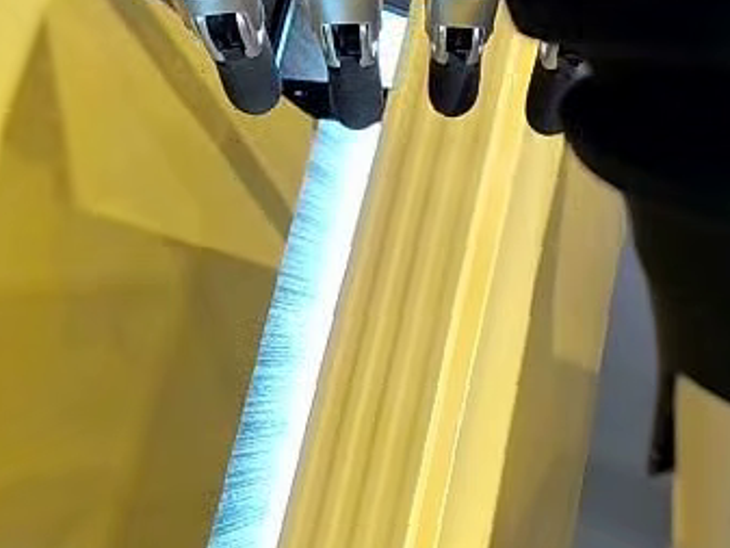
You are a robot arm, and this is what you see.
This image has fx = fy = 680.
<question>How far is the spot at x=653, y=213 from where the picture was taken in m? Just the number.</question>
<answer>0.059</answer>
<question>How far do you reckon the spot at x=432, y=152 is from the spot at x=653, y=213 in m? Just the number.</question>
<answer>0.136</answer>
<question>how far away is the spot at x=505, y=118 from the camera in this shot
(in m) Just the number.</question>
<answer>0.188</answer>
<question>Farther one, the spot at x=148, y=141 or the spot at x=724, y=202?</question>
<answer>spot at x=148, y=141</answer>
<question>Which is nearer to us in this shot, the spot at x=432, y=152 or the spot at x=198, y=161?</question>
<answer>spot at x=432, y=152</answer>
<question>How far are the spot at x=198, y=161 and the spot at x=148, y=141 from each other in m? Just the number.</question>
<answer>0.058</answer>
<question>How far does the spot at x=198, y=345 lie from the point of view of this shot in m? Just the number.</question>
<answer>0.583</answer>
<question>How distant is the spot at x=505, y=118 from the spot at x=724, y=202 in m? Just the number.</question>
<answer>0.141</answer>
